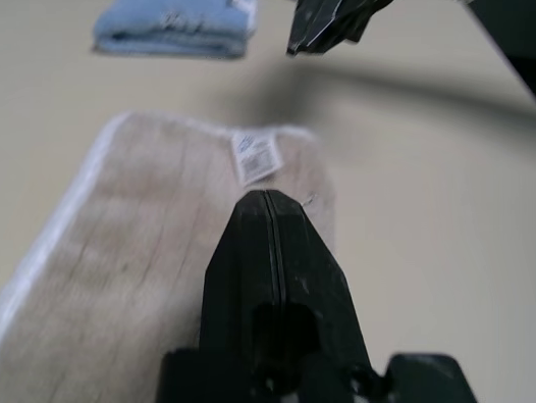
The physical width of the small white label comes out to 1 inch.
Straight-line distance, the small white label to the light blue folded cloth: 9 inches.
